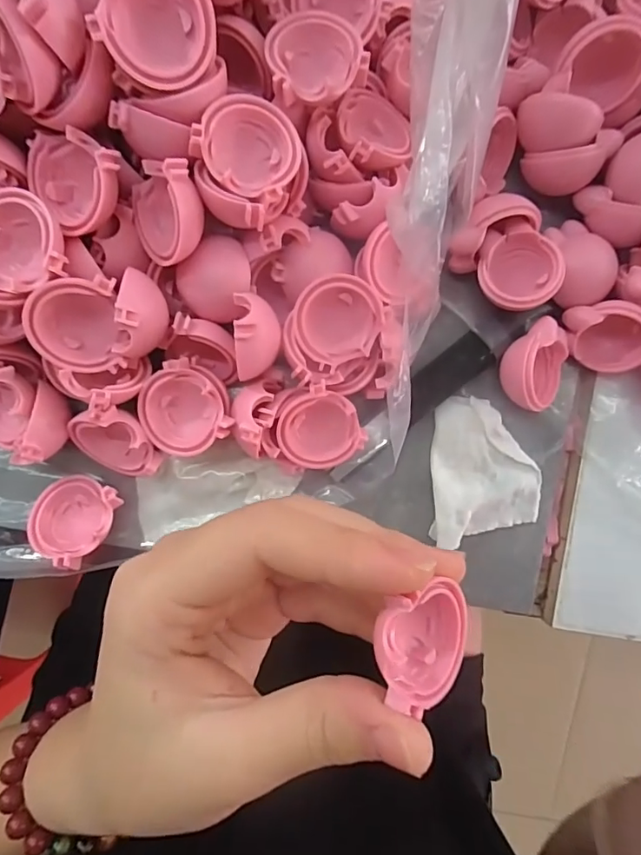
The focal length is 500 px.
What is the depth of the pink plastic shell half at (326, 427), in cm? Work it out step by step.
Opposite edges: (275, 435), (365, 436)
Real size ≈ 3.3 cm
Apparent size = sqrt((365 - 275)^2 + (436 - 435)^2) = 90 px
Distance from the camera = focal length * real size / apparent size = 500 * 3.3 / 90 = 18.3 cm
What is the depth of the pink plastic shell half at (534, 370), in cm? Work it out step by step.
Opposite edges: (548, 316), (520, 407)
Real size ≈ 3.6 cm
Apparent size = sqrt((548 - 520)^2 + (407 - 316)^2) = 95 px
Distance from the camera = focal length * real size / apparent size = 500 * 3.6 / 95 = 18.9 cm
